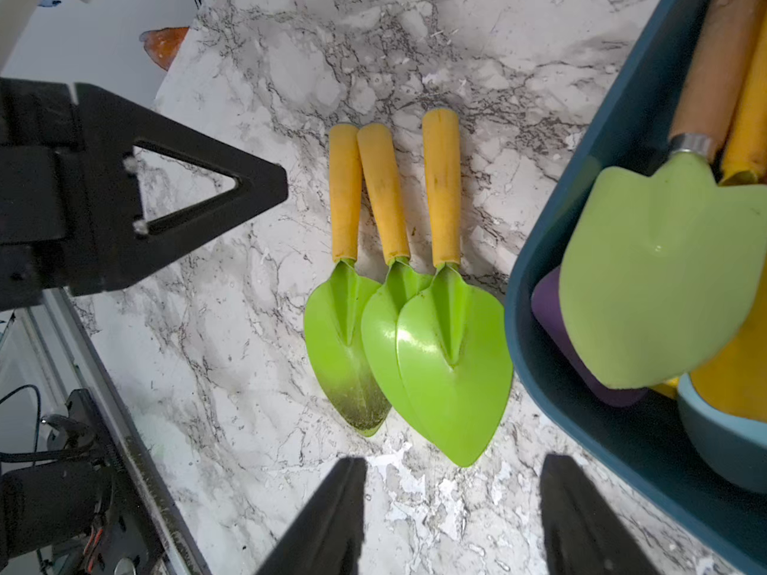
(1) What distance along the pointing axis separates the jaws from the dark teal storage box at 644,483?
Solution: 1.4 inches
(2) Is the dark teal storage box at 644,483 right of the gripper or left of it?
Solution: right
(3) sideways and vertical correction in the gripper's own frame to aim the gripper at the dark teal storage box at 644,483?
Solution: right: 2.9 inches; down: 1.8 inches
